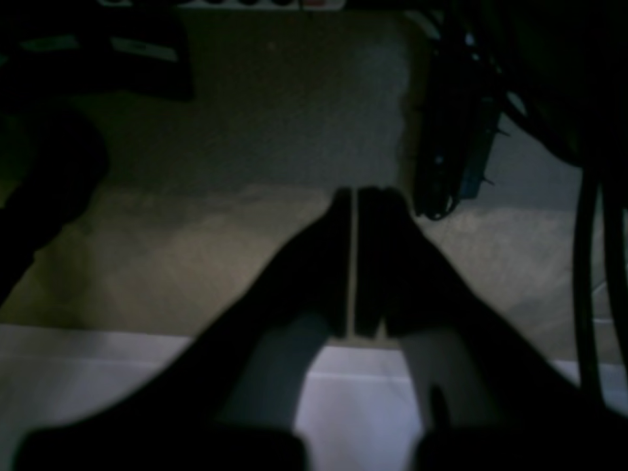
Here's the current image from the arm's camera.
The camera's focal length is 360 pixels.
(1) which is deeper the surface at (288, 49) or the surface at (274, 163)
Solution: the surface at (274, 163)
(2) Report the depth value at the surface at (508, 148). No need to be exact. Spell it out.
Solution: five hundred thirty-seven millimetres
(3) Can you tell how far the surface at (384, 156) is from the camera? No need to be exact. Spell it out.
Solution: five hundred eighty millimetres
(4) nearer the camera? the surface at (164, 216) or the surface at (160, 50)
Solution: the surface at (160, 50)
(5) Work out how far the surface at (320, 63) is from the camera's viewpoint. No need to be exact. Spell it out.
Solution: five hundred six millimetres
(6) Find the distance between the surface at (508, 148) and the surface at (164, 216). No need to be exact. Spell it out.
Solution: six hundred forty-five millimetres
